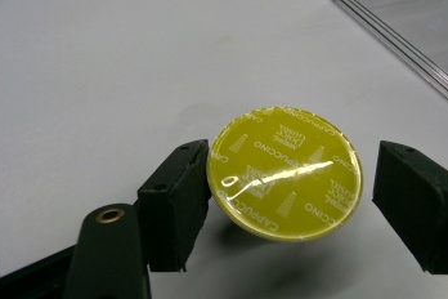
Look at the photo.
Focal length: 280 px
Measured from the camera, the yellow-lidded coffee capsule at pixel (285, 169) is 10 cm away.
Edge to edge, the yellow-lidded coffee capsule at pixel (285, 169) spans 6 cm.
